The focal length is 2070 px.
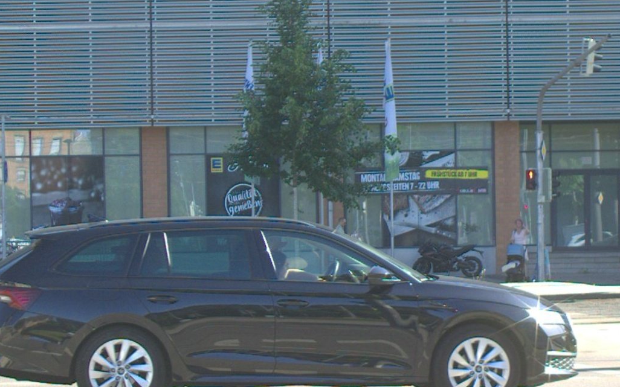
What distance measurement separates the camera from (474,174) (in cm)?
6311

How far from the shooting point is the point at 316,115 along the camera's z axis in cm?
5340

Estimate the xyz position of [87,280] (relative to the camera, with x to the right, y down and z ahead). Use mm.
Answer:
(-1643, 637, 15259)

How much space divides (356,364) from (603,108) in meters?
48.0

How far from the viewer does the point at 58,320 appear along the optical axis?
15.2 metres

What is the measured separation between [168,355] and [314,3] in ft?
130

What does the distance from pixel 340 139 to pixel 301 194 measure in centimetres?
937

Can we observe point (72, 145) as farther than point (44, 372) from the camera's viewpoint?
Yes

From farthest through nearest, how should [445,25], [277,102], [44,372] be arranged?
[445,25], [277,102], [44,372]

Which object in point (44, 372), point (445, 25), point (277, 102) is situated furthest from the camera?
point (445, 25)

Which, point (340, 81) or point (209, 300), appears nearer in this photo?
point (209, 300)

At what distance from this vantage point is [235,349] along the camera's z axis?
15.3 meters

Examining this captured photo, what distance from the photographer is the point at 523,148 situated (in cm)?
6307

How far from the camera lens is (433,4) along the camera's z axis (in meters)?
62.5

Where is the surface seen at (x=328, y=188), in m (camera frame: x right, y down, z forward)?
(0.56, -0.16, 63.19)

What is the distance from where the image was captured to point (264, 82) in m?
60.6

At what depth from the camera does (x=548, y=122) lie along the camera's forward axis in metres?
65.1

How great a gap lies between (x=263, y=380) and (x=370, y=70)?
47611mm

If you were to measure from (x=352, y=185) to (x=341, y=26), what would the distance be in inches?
356

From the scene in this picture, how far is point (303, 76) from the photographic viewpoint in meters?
53.8

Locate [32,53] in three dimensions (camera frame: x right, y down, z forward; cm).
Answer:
(-842, -422, 6265)

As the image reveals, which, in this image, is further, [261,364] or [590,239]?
[590,239]

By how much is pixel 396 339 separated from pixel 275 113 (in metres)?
38.0
